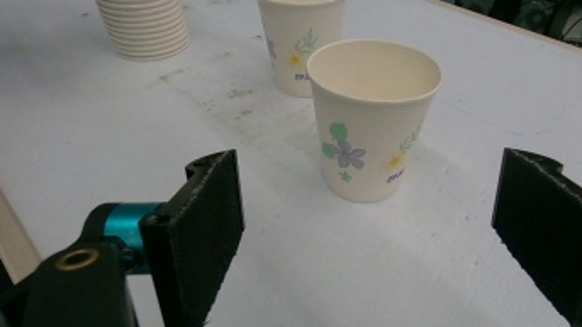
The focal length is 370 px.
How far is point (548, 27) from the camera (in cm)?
161.1
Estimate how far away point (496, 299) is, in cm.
19.5
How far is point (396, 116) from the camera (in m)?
0.183
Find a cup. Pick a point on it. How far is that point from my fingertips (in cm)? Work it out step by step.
Where the fingertips would meet: pixel (368, 214), depth ≈ 11.2 cm
Cup: pixel (375, 78), depth ≈ 23.0 cm
Forward = object depth − fingertip depth = 23.0 − 11.2 = 11.8 cm
Right of the fingertips ≈ 1.4 cm
Down from the fingertips ≈ -7.8 cm
Total distance = √(forward² + right² + down²) = √(11.8² + 1.4² + (-7.8)²) = 14.2 cm
